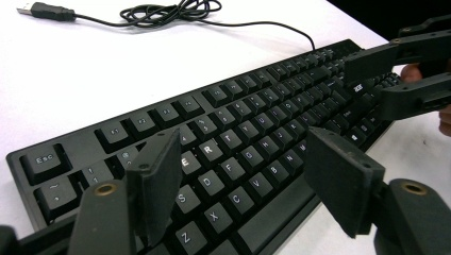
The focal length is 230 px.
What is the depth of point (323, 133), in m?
0.092
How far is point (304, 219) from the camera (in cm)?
15.6
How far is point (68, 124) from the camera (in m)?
0.162
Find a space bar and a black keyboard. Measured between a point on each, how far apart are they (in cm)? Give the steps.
Space bar: pixel (262, 227), depth: about 13.8 cm
Black keyboard: pixel (246, 199), depth: about 14.5 cm
Gap in the image plane: about 1.8 cm
Depth gap = 14.5 - 13.8 = 0.7 cm
Distance = sqrt(gap in the image plane^2 + depth gap^2) = sqrt(1.8^2 + 0.7^2) = 1.9 cm
